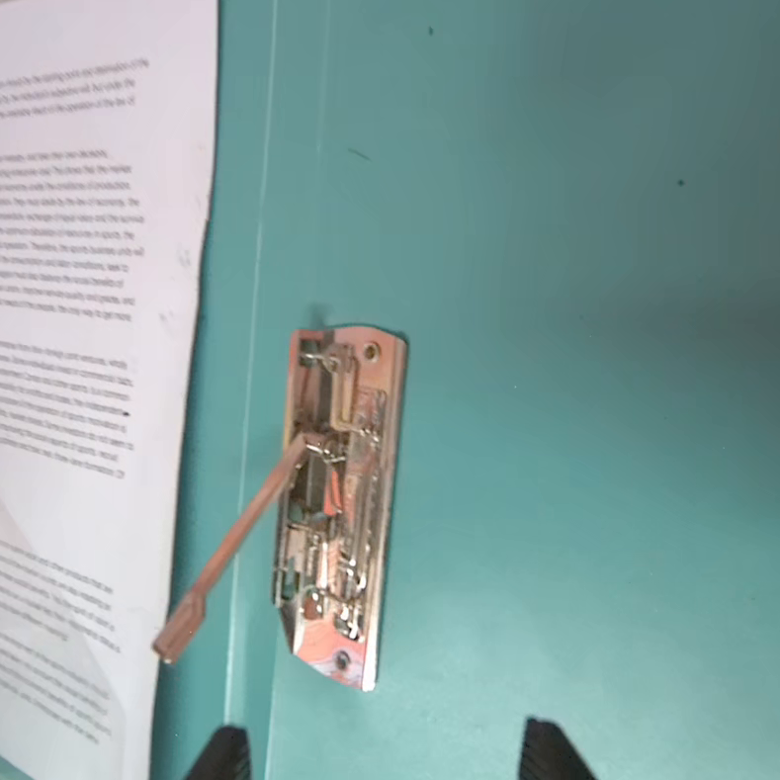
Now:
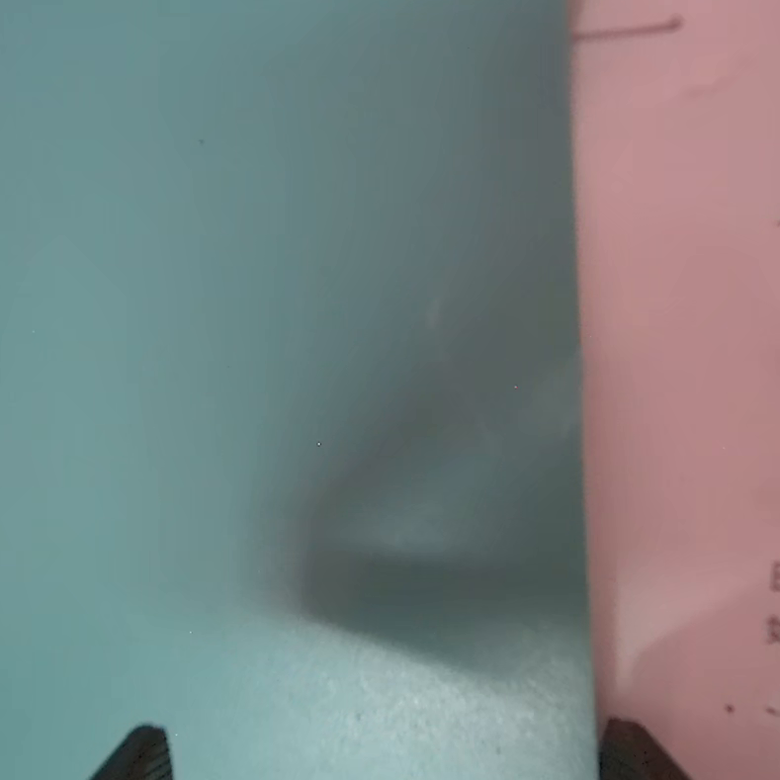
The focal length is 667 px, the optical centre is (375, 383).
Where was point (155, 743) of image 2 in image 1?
on the gripper
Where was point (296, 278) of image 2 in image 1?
out of view
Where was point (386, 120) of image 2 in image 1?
out of view
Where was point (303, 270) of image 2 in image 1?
out of view
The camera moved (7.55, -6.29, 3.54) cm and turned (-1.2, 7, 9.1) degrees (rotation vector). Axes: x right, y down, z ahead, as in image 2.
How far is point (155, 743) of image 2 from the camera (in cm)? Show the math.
In image 1: it moves with the camera, so can't triangulate
Depth by eye ≈ 9.1 cm
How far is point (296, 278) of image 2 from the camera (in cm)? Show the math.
In image 1: out of view, so can't triangulate
Depth by eye ≈ 10.9 cm
